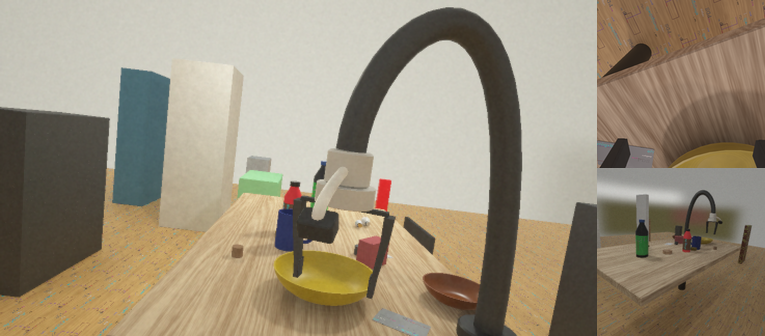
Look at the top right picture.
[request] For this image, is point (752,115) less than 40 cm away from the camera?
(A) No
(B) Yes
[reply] B
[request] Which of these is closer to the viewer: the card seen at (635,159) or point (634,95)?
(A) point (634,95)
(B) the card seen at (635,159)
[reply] A
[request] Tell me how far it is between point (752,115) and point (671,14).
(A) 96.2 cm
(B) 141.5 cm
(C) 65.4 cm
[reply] C
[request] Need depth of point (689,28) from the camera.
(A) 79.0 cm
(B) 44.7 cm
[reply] A
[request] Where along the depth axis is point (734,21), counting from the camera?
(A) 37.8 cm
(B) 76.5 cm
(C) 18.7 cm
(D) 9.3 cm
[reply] B
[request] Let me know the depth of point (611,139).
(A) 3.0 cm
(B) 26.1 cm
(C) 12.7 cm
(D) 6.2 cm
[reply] B
